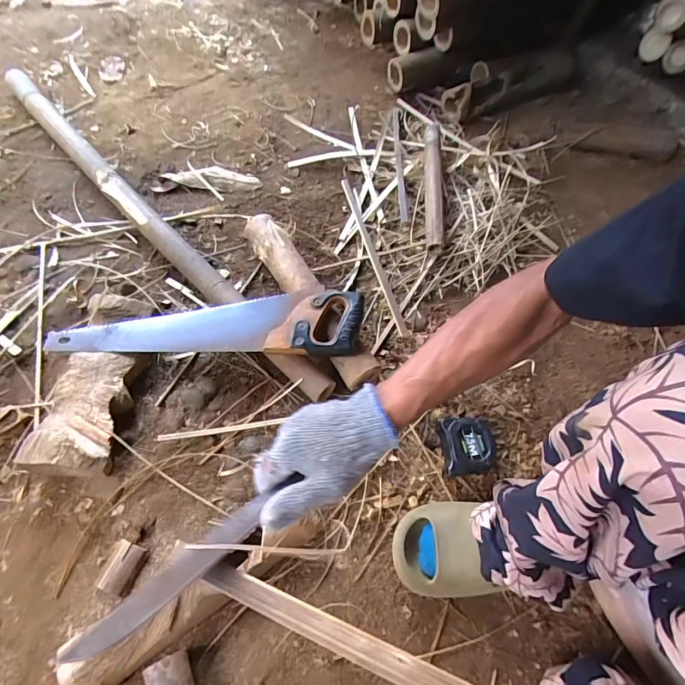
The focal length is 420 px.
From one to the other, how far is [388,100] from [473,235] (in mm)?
558

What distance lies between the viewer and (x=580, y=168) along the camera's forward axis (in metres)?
1.024

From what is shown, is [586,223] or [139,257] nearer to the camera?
[139,257]

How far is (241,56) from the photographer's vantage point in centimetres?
118.5

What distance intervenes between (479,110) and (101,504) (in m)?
1.201

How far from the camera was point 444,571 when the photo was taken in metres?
0.528

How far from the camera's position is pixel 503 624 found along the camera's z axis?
0.535 metres

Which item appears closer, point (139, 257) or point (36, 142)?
point (139, 257)

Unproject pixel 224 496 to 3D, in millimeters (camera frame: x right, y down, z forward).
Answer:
(-167, 218, 592)

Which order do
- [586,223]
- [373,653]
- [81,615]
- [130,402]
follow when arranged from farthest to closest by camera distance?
[586,223], [130,402], [81,615], [373,653]

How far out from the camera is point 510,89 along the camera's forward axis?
1.101 metres

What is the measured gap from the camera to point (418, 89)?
116.4cm

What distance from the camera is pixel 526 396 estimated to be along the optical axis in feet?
2.320

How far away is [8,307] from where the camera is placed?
72.8 cm

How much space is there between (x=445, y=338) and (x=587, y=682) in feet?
1.291

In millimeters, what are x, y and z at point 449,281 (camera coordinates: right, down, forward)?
(208, -118, 811)

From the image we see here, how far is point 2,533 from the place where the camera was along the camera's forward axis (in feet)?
1.838

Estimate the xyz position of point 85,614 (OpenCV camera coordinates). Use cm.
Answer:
(-32.2, 34.1, 52.2)

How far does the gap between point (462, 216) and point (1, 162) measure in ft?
3.310

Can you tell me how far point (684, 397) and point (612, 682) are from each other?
421mm

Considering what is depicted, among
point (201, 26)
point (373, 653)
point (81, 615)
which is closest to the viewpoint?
point (373, 653)

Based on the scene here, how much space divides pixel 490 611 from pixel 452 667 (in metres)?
0.083

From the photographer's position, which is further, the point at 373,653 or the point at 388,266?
the point at 388,266
